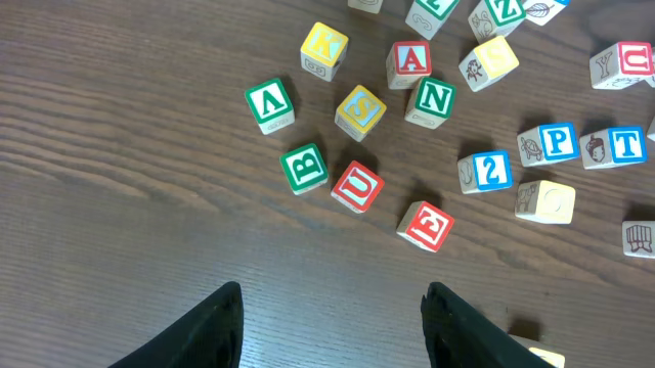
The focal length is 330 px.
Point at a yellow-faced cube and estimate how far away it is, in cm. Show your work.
Location: (360, 110)
Edge pixels: (344, 130), (374, 96)
Span in the image = √((374 − 344)² + (130 − 96)²) = 45 px
Real span ≈ 3.7 cm
Distance = focal length × real span / span in the image = 330 × 3.7 / 45 = 27.1 cm
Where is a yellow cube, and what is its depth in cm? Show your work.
Location: (547, 197)
Edge pixels: (542, 222), (548, 181)
Span in the image = √((548 − 542)² + (222 − 181)²) = 41 px
Real span ≈ 3.3 cm
Distance = focal length × real span / span in the image = 330 × 3.3 / 41 = 26.6 cm
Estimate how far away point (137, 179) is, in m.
0.277
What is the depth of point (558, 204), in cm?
26.2
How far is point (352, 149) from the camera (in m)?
0.289
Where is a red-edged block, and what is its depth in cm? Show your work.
Location: (360, 184)
Edge pixels: (346, 206), (369, 171)
Span in the image = √((369 − 346)² + (206 − 171)²) = 42 px
Real span ≈ 3.2 cm
Distance = focal length × real span / span in the image = 330 × 3.2 / 42 = 25.1 cm
